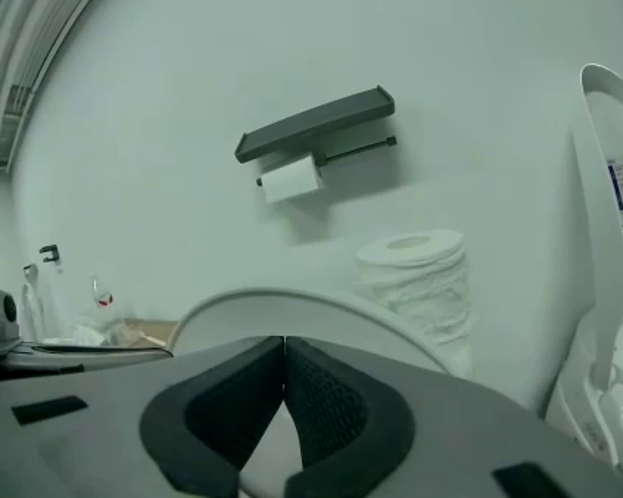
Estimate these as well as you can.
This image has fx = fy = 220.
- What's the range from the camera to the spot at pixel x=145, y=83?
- 46.3 cm
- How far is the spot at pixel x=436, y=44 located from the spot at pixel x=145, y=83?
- 78.3 cm
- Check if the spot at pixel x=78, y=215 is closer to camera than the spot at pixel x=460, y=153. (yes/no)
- no
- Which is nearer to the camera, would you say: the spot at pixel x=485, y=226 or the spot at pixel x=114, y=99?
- the spot at pixel x=485, y=226
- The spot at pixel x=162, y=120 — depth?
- 47.5 cm
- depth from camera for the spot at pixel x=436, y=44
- 30.5 cm
